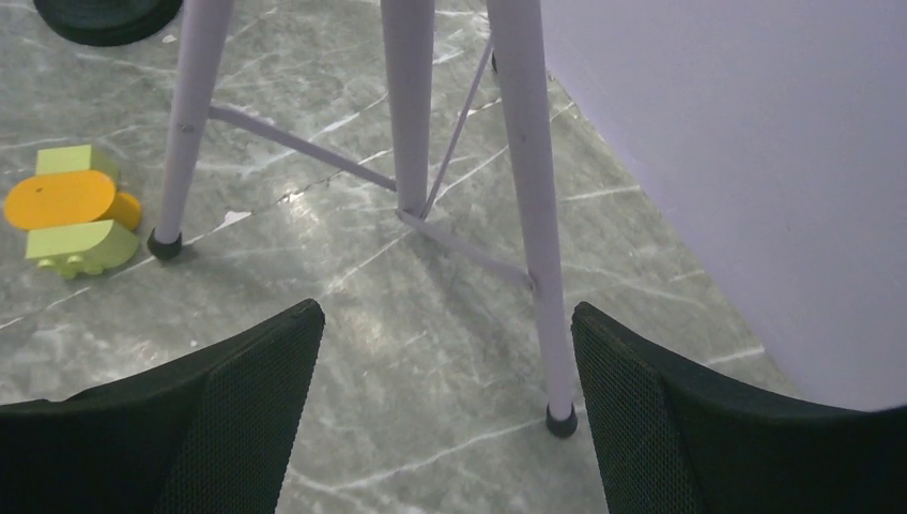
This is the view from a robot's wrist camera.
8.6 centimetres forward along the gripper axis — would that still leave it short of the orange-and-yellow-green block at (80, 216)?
Yes.
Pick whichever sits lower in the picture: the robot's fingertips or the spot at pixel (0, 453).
The spot at pixel (0, 453).
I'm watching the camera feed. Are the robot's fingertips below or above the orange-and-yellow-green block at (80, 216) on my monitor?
Below.
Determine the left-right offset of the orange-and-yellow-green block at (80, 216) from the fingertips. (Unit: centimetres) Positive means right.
-23.6
